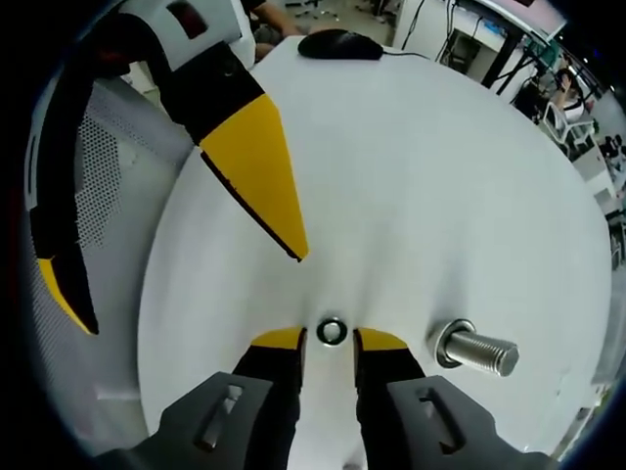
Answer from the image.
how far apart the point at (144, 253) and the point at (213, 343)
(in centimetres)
roughly 10.6 centimetres
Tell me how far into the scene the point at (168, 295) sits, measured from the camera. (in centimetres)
roughly 12.8 centimetres
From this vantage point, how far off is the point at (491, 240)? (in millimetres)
roughly 132 millimetres
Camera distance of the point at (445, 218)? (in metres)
roughly 0.137 metres
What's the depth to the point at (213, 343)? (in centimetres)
roughly 11.9 centimetres
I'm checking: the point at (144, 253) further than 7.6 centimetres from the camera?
yes
